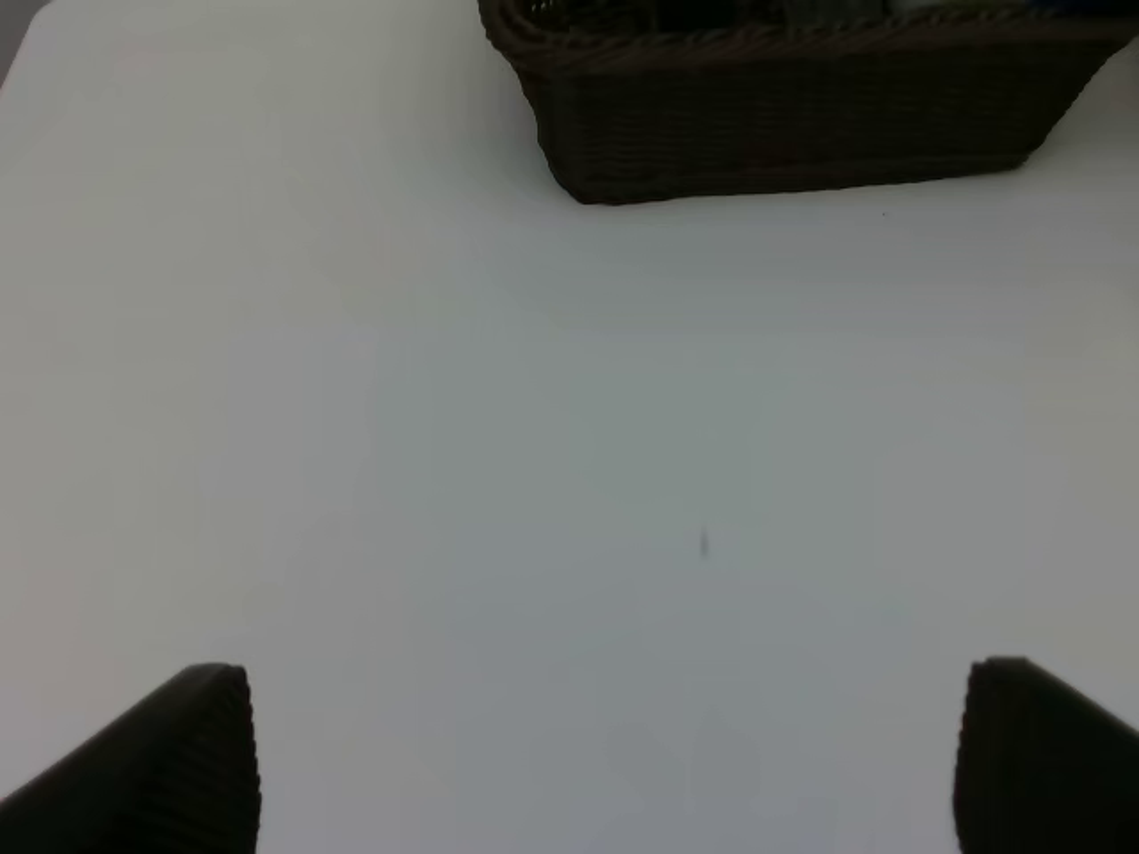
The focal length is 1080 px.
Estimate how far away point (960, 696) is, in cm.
38.8
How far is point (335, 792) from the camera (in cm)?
36.8
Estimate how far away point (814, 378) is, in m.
0.468
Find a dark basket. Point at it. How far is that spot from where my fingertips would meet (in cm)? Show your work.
Where the fingertips would meet: at (608, 696), depth: about 12.4 cm
Dark basket: at (760, 105), depth: about 46.7 cm
Ahead = object depth - fingertip depth = 46.7 - 12.4 = 34.3 cm
Right of the fingertips: about 7.5 cm
Down from the fingertips: about -17.1 cm
Total distance = sqrt(ahead^2 + right^2 + down^2) = sqrt(34.3^2 + 7.5^2 + (-17.1)^2) = 39.1 cm
